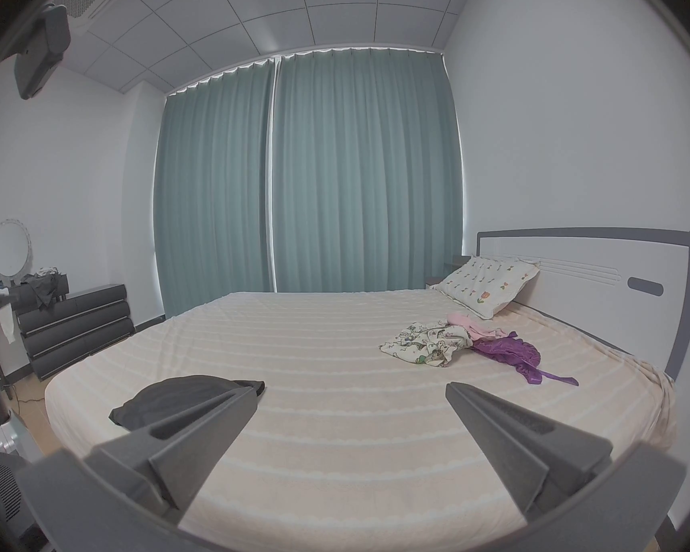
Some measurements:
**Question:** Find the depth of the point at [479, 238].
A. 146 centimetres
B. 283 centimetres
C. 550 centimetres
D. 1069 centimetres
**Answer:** A. 146 centimetres

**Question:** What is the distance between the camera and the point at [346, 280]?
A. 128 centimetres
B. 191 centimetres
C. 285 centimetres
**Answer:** B. 191 centimetres

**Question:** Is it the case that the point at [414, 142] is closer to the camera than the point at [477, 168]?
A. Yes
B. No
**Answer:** B. No

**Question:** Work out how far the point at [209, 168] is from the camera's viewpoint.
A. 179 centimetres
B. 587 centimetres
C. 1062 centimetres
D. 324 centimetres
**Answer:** A. 179 centimetres

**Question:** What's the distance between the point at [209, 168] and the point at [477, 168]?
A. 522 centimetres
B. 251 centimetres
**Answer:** B. 251 centimetres

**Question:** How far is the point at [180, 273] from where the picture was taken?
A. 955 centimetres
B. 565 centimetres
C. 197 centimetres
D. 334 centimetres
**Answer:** C. 197 centimetres

